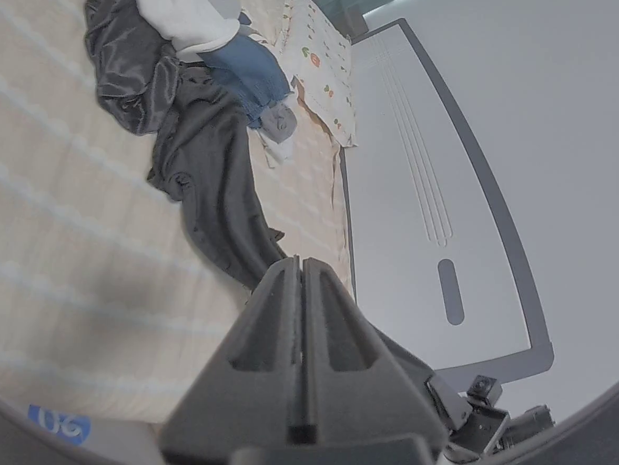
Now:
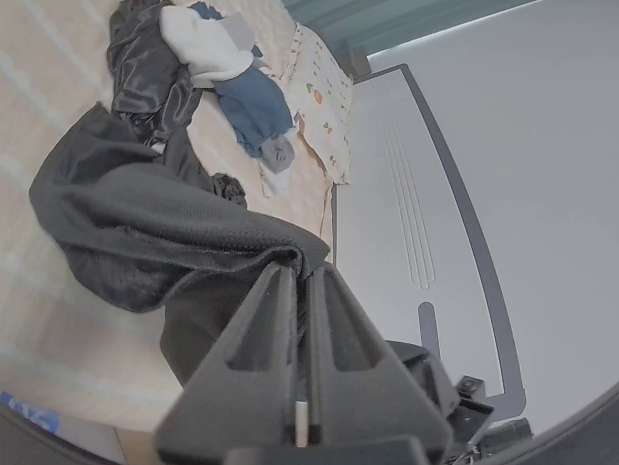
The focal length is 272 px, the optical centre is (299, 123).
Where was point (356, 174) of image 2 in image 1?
[363, 136]
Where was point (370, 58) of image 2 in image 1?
[366, 16]
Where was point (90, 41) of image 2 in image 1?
[66, 30]
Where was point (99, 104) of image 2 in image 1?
[82, 92]
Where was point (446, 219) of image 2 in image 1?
[458, 174]
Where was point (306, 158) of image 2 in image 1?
[310, 123]
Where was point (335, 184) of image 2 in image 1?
[343, 148]
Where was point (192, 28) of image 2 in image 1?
[171, 1]
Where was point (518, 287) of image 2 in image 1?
[537, 239]
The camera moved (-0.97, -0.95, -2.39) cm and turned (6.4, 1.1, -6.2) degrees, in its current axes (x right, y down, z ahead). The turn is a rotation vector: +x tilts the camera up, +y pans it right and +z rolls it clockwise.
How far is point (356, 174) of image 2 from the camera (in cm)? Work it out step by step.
In image 1: (363, 136)
Lens distortion: small
Without the rotation = (363, 136) rotated by (-6.4, -1.1, 6.2) degrees = (355, 173)
Shift in x = 355 - 356 = -1 px, too small to triangulate
Estimated depth ~ 98.4 cm
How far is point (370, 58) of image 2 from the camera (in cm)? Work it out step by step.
In image 1: (366, 16)
Lens distortion: small
Without the rotation = (366, 16) rotated by (-6.4, -1.1, 6.2) degrees = (367, 57)
Shift in x = 367 - 370 = -3 px, too small to triangulate
Estimated depth ~ 168.5 cm
